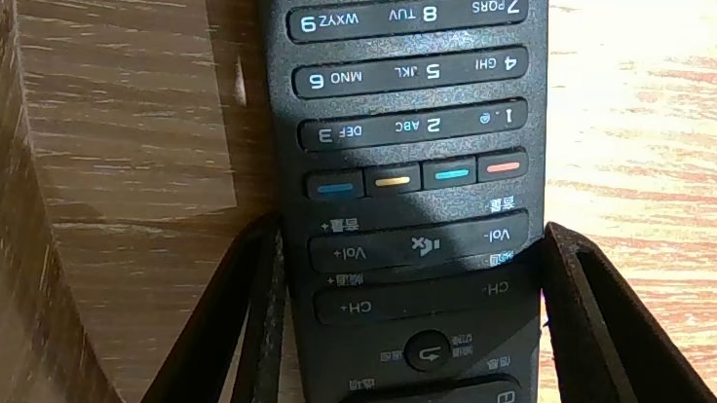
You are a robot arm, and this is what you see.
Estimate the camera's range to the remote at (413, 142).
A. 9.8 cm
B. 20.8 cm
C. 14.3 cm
A
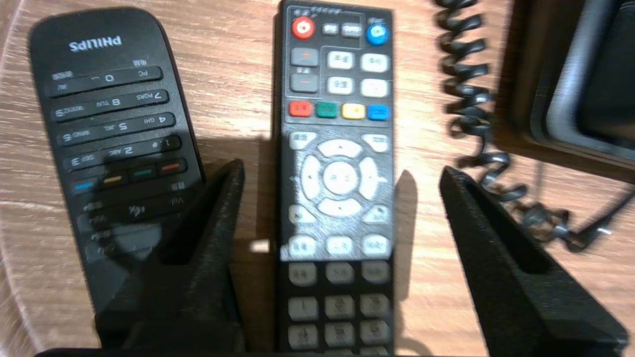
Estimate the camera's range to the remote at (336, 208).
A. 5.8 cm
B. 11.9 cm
B
